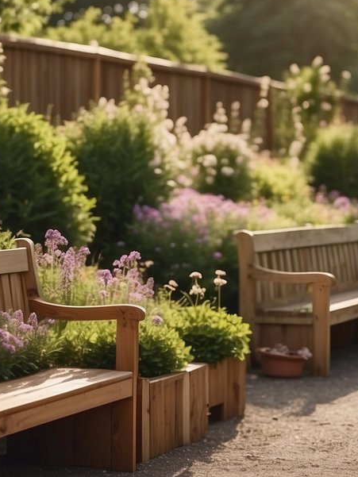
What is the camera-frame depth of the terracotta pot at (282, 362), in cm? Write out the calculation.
Edges: (256, 352), (308, 361)
True size parallel to the image plane ≈ 39.5 cm
Size in pixels = sqrt((308 - 256)^2 + (361 - 352)^2) = 53 px
Focal length ≈ 1170 px
Depth = focal length * true size / size in pixels = 1170 * 39.5 / 53 = 872.0 cm
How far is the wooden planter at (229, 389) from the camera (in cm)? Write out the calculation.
Edges: (227, 359), (227, 420)
True size parallel to the image plane ≈ 37.9 cm
Size in pixels = 420 - 359 = 61 px
Depth = focal length * true size / size in pixels = 1170 * 37.9 / 61 = 726.9 cm
